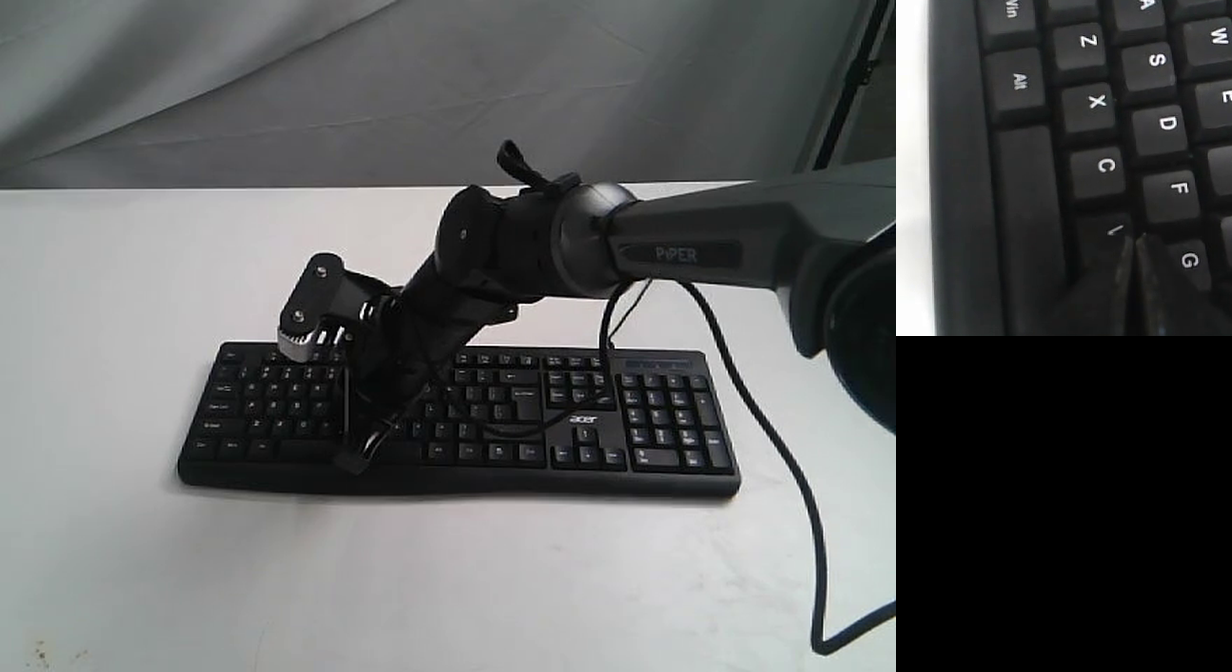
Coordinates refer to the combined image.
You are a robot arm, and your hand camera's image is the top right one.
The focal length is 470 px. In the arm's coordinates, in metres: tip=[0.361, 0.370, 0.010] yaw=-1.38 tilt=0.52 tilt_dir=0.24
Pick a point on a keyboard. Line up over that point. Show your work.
Keyboard: pixel (1157, 59)
Spot straight below the gripper: (1133, 293)
Gap right in the image ≈ 0.005 m
Gap up in the image ≈ 0.065 m
Image right, in the arm's axes = (cos(yaw), sin(yaw)) = (cos(-1.38), sin(-1.38)) = (0.190, -0.982)
Image up, in the arm's axes = (-sin(yaw), cos(yaw)) = (0.982, 0.190)
Move = gap right × image right + gap up × image up = 0.005 × (0.190, -0.982) + 0.065 × (0.982, 0.190) = (0.065, 0.007) m
New position = tip + move = (0.361, 0.370) + (0.065, 0.007) = (0.426, 0.377) m
Length of the move = √(0.065² + 0.007²) = 0.065 m
Lined up before the move (within 0.02 m)? 0.065 ≥ 0.02, so no
